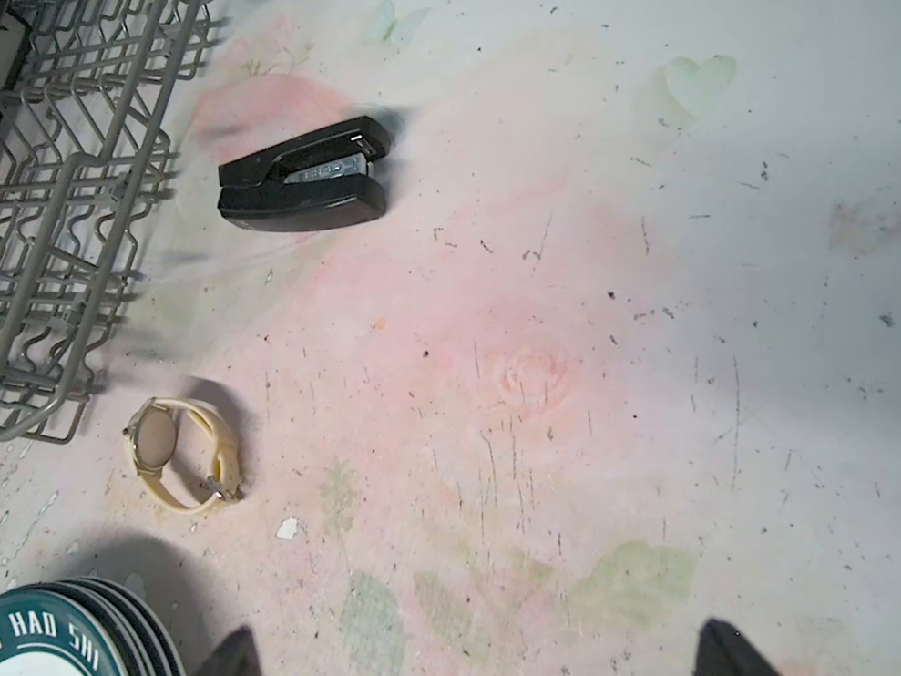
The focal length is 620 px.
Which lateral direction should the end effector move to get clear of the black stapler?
right
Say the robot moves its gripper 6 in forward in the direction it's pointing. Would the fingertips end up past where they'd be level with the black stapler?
no
